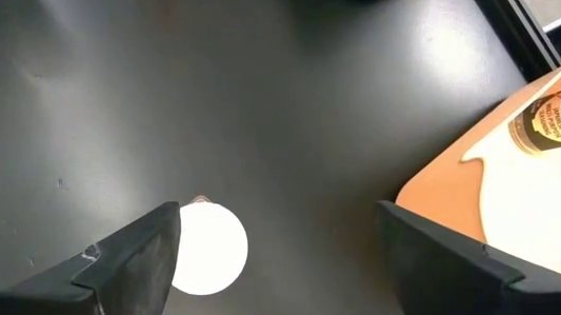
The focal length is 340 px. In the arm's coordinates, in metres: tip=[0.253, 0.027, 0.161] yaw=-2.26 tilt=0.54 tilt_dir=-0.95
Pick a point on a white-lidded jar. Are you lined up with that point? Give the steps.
White-lidded jar: at (204, 250)
Going straight down, the gripper lands at: (232, 218)
Offset right in the picture: about -0.024 m
Offset up in the picture: about -0.015 m
Picture right, in the arm's axes = (cos(yaw), sin(yaw)) = (cos(-2.26), sin(-2.26)) = (-0.636, -0.772)
Picture up, in the arm's axes = (-sin(yaw), cos(yaw)) = (0.772, -0.636)
Move = offset right * picture right + offset up * picture up = -0.024 * (-0.636, -0.772) + (-0.015) * (0.772, -0.636) = (0.004, 0.028) m
New position = tip + move = (0.253, 0.027) + (0.004, 0.028) = (0.257, 0.055) m
Length of the move = sqrt(0.004^2 + 0.028^2) = 0.028 m
Lined up (within 0.02 m)? 0.028 >= 0.02, so no
